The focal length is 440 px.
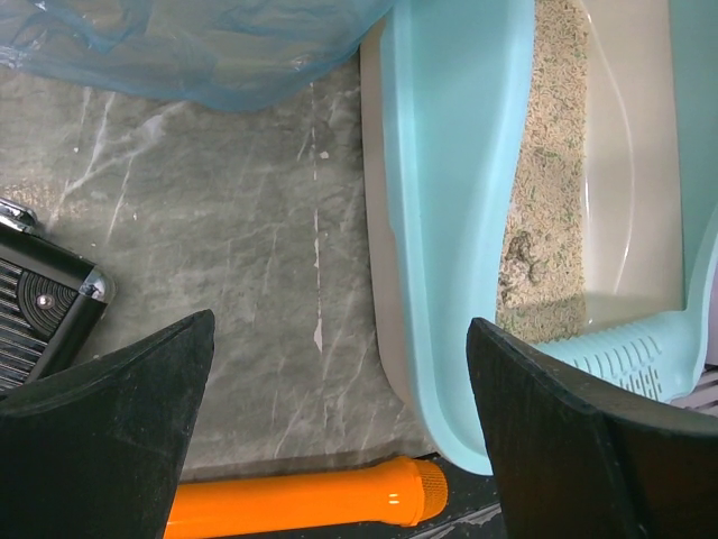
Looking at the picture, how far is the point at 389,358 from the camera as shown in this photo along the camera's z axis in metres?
0.329

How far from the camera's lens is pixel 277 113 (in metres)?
0.323

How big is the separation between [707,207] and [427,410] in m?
0.327

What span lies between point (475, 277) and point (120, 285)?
21.7 centimetres

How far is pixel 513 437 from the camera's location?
0.104 m

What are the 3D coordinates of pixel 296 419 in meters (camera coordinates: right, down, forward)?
(-0.045, 0.110, 0.328)

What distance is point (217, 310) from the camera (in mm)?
301

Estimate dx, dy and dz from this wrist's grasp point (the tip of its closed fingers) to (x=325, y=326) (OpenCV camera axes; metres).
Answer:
(-0.018, 0.024, 0.191)

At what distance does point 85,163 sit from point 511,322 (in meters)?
0.372

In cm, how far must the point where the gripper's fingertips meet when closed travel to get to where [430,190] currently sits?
13.8

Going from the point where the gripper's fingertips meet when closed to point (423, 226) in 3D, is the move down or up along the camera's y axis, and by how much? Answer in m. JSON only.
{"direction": "up", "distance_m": 0.045}

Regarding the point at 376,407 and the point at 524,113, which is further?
the point at 376,407

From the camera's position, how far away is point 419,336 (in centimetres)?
26.5

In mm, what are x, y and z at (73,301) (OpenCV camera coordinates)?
(-137, 14, 209)

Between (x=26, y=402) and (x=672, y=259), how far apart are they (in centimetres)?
50.1

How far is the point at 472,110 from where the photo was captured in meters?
0.240

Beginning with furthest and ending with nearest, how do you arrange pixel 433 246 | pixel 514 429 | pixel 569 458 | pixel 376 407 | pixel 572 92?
pixel 572 92 > pixel 376 407 > pixel 433 246 > pixel 514 429 > pixel 569 458

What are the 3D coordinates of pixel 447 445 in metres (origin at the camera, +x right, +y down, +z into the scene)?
(0.056, 0.109, 0.275)

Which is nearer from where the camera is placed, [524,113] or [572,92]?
[524,113]

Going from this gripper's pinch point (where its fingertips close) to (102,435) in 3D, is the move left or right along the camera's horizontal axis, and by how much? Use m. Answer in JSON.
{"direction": "left", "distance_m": 0.044}

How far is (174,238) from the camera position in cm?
28.8

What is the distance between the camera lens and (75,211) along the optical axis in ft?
0.860

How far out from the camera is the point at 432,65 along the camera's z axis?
25.4 cm

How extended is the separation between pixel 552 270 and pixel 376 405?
9.40 inches

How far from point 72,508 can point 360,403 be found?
289mm

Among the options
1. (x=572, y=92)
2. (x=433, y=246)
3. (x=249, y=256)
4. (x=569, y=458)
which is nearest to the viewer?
(x=569, y=458)
